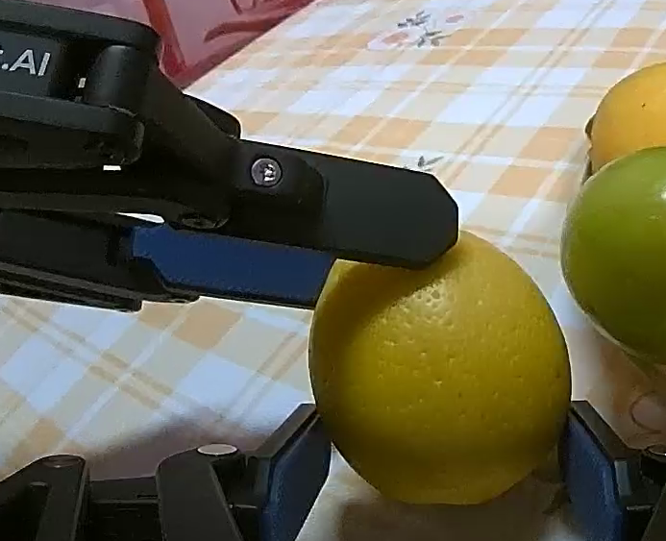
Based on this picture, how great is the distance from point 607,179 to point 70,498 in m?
0.12

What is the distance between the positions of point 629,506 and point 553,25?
1.110ft

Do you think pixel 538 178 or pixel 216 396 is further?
pixel 538 178

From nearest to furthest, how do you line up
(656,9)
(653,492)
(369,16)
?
(653,492) < (656,9) < (369,16)

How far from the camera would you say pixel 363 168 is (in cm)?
12.7

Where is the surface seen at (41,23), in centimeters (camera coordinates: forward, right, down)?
(8.7, -4.0, -3.2)

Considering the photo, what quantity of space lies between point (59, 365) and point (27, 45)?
0.22 metres

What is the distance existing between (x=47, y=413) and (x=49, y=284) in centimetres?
11.3

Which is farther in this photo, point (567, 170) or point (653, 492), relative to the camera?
point (567, 170)

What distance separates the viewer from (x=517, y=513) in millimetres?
160

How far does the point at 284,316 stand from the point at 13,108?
0.573ft

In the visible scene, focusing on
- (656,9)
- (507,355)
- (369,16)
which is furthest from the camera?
(369,16)

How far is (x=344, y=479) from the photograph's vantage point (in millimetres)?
188

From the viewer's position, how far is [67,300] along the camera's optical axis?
0.18m

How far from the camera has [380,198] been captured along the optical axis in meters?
0.13

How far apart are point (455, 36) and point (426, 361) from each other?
32.4cm

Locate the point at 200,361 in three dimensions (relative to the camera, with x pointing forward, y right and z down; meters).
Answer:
(0.252, -0.048, 0.032)

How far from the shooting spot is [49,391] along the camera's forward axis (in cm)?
27.2

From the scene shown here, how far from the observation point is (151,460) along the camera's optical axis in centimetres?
22.1

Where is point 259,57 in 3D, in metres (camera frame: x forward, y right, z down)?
(0.498, -0.056, -0.151)

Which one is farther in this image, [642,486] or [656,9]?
[656,9]

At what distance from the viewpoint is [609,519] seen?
0.314 feet

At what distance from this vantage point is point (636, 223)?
0.424ft
